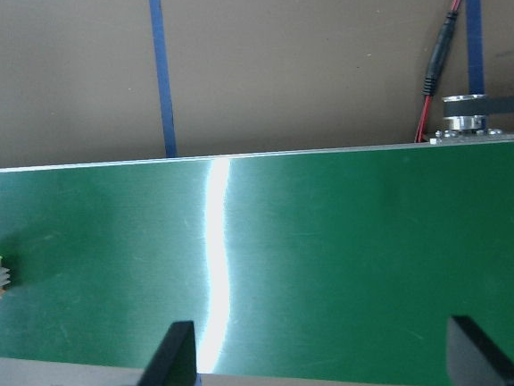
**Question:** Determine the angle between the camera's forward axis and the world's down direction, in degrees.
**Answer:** 19

